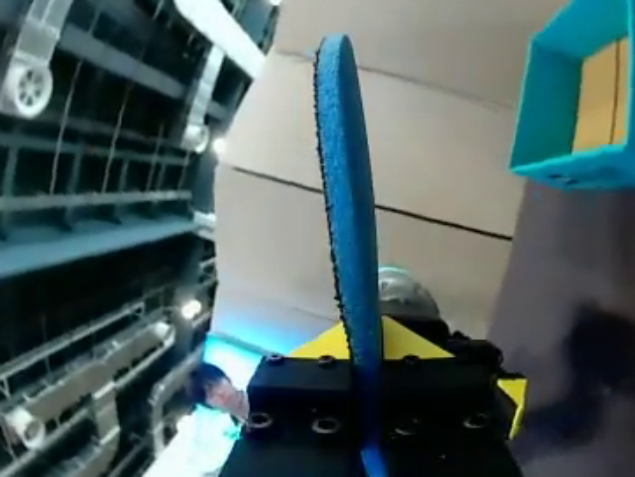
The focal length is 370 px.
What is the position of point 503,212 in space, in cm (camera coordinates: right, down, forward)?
(87.1, -10.6, 158.2)

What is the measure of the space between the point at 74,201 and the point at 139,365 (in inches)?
127.16

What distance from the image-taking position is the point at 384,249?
1.698m

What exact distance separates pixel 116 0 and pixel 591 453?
5.481 metres

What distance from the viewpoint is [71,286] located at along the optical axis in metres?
4.371

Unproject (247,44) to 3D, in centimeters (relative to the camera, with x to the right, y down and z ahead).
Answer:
(-122.0, -303.0, 529.1)

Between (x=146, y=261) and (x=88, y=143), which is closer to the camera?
(x=88, y=143)

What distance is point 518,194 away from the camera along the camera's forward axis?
159.4cm

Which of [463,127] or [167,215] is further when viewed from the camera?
[167,215]

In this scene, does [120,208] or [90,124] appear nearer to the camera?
[90,124]

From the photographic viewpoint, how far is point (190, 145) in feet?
19.694

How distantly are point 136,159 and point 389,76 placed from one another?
5018mm

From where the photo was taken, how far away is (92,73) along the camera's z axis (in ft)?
12.737

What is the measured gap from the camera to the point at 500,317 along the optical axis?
83.0 cm

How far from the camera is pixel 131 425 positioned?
236.18 inches

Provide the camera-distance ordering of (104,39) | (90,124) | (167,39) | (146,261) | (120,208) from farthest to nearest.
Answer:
1. (146,261)
2. (120,208)
3. (167,39)
4. (90,124)
5. (104,39)

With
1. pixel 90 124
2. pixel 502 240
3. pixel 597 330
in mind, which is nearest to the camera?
pixel 597 330

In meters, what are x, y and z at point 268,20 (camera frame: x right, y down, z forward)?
(-0.958, -3.659, 5.514)

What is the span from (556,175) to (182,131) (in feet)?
20.604

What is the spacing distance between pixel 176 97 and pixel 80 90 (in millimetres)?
1989

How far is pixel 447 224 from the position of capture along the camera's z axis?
1.587m

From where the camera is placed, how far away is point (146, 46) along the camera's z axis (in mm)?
4539

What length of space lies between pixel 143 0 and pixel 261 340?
485.2cm
